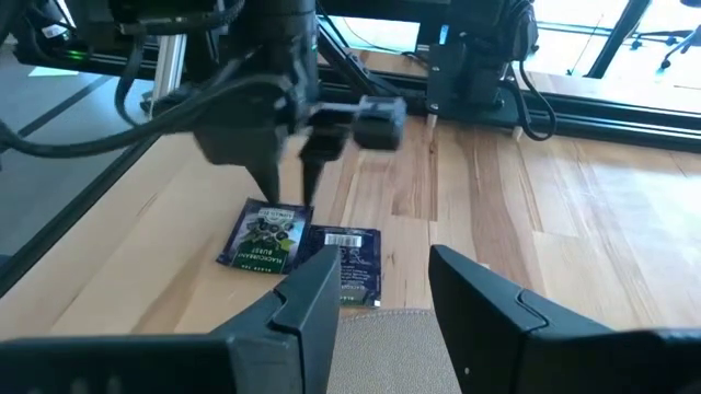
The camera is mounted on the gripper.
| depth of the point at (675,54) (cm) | 278.3 |
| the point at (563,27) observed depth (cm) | 282.5 |
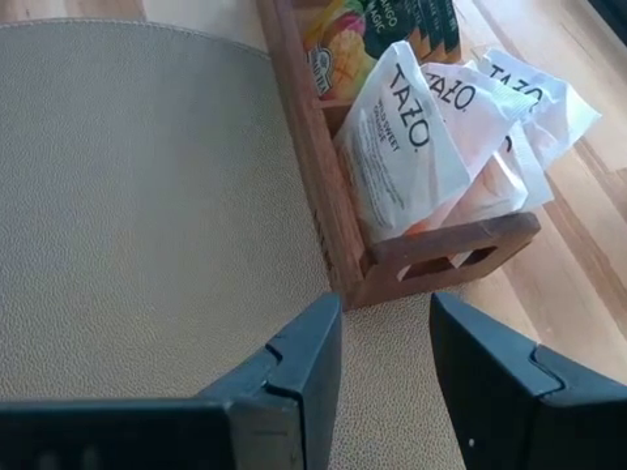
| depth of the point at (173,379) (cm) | 18.7 |
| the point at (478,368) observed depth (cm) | 7.3 |
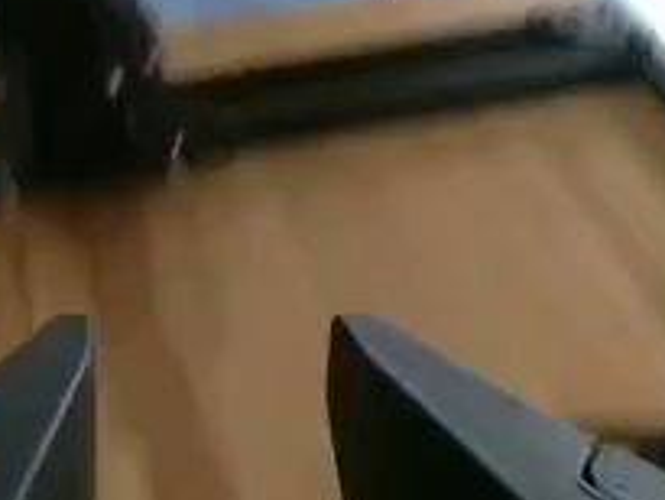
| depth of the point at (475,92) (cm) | 70.7 |
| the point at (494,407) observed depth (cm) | 8.6 |
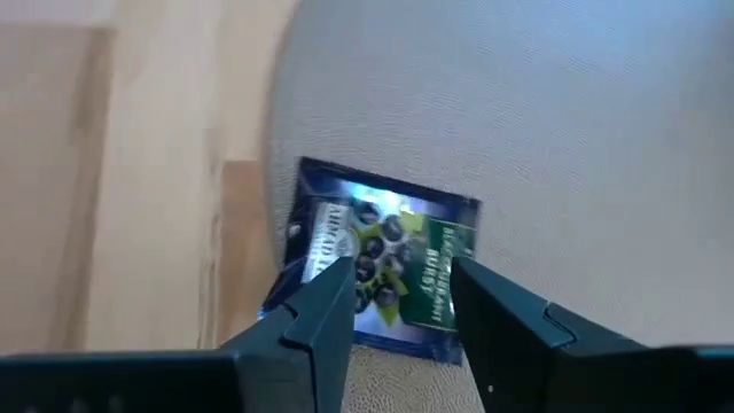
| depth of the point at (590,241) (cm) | 16.1 |
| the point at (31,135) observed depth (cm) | 14.0 |
